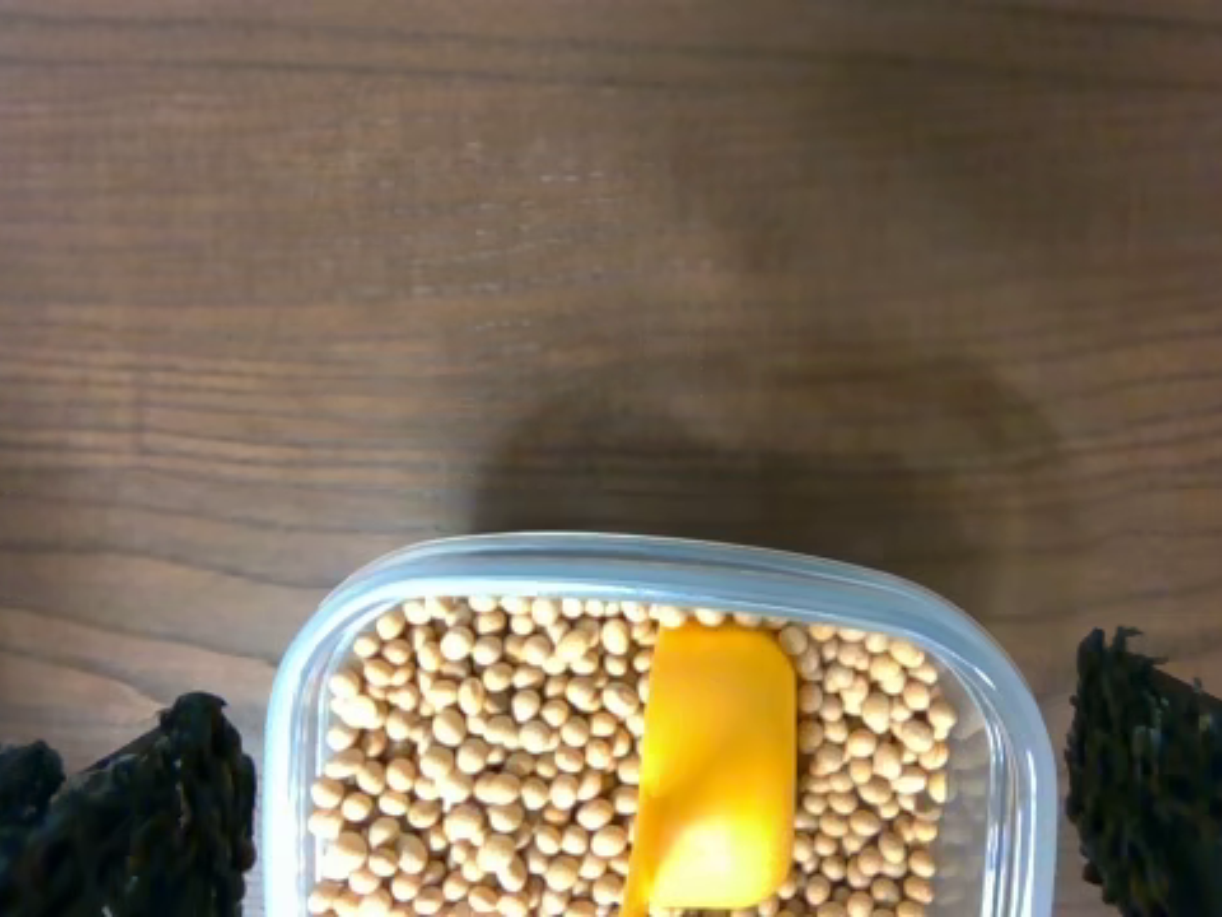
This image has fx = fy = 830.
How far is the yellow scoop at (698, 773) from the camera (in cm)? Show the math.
True span ≈ 3.2 cm
Endpoints: (641, 767), (793, 785)
Apparent span = √((793 - 641)² + (785 - 767)²) = 153 px
Distance = focal length · true span / apparent span = 830 · 3.2 / 153 = 17.4 cm
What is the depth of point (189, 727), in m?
0.088
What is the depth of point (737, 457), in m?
0.229
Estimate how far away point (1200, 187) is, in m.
0.210
